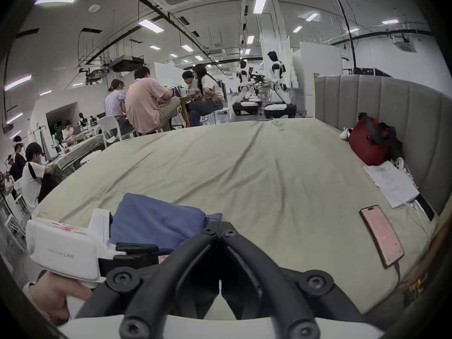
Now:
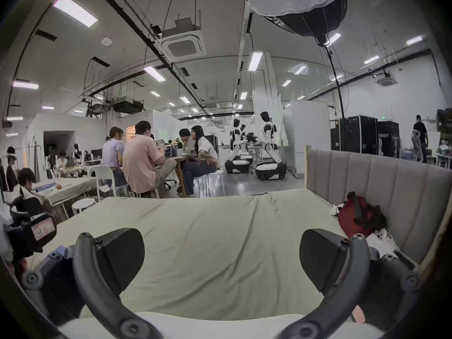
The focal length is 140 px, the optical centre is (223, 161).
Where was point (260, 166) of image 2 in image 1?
[269, 106]
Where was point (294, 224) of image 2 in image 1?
[301, 141]
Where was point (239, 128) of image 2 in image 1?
[246, 70]
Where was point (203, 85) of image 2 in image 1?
[206, 32]
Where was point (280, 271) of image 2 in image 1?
[285, 178]
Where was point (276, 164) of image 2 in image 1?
[285, 104]
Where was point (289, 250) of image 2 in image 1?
[295, 160]
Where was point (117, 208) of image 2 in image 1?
[121, 146]
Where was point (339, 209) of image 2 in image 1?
[350, 131]
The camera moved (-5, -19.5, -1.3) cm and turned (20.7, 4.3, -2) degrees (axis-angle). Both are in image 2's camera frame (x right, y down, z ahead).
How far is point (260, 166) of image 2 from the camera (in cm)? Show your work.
Match in image 1: (269, 106)
Lens distortion: small
Without the rotation = (269, 106) rotated by (-20.7, -4.3, 2) degrees = (256, 161)
Disparity in y = 161 - 166 = -5 px, too small to triangulate
Depth: about 306.6 cm
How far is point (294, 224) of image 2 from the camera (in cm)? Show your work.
Match in image 1: (301, 141)
Lens distortion: too large to triangulate
Depth: about 62.0 cm
